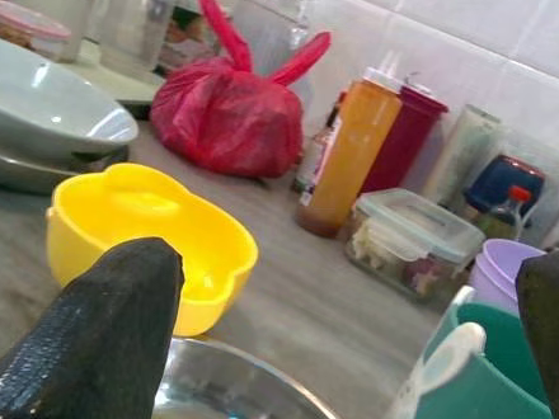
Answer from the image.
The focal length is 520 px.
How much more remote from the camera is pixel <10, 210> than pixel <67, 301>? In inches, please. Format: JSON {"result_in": 10.5}
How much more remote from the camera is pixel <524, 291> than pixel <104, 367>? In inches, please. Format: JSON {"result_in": 1.4}
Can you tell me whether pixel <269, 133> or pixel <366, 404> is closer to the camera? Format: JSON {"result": "pixel <366, 404>"}
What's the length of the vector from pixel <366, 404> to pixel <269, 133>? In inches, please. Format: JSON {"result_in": 13.6}
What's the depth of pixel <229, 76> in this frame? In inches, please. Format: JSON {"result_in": 22.5}
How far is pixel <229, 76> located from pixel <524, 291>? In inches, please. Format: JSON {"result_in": 20.0}
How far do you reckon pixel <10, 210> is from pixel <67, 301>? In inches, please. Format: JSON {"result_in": 12.0}
